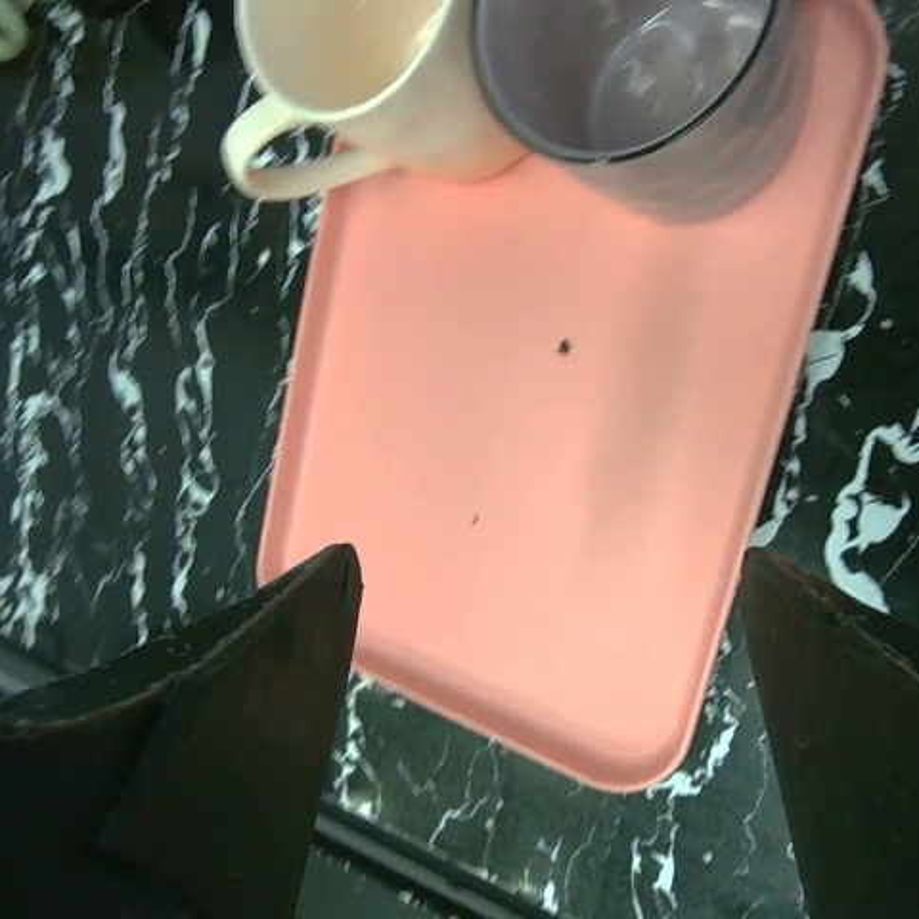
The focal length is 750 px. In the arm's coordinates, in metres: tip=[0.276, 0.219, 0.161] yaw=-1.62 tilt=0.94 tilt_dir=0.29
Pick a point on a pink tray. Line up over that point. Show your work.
Pink tray: pixel (546, 508)
Going straight down, the gripper lands at: (716, 514)
Offset right in the picture ≈ -0.070 m
Offset up in the picture ≈ 0.002 m
Picture right, in the arm's axes = (cos(yaw), sin(yaw)) = (cos(-1.62), sin(-1.62)) = (-0.049, -0.999)
Picture up, in the arm's axes = (-sin(yaw), cos(yaw)) = (0.999, -0.049)
Move = offset right * picture right + offset up * picture up = -0.070 * (-0.049, -0.999) + 0.002 * (0.999, -0.049) = (0.005, 0.070) m
New position = tip + move = (0.276, 0.219) + (0.005, 0.070) = (0.281, 0.289) m
Distance to move = sqrt(0.005^2 + 0.070^2) = 0.070 m
Lined up already (within 0.02 m)? 0.070 >= 0.02, so no
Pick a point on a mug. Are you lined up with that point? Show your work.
Mug: pixel (378, 71)
Going straight down, the gripper lands at: (716, 514)
Offset right in the picture ≈ -0.126 m
Offset up in the picture ≈ 0.178 m
Picture right, in the arm's axes = (cos(yaw), sin(yaw)) = (cos(-1.62), sin(-1.62)) = (-0.049, -0.999)
Picture up, in the arm's axes = (-sin(yaw), cos(yaw)) = (0.999, -0.049)
Move = offset right * picture right + offset up * picture up = -0.126 * (-0.049, -0.999) + 0.178 * (0.999, -0.049) = (0.184, 0.117) m
New position = tip + move = (0.276, 0.219) + (0.184, 0.117) = (0.460, 0.336) m
Distance to move = sqrt(0.184^2 + 0.117^2) = 0.218 m
Lined up (within 0.02 m)? 0.218 >= 0.02, so no
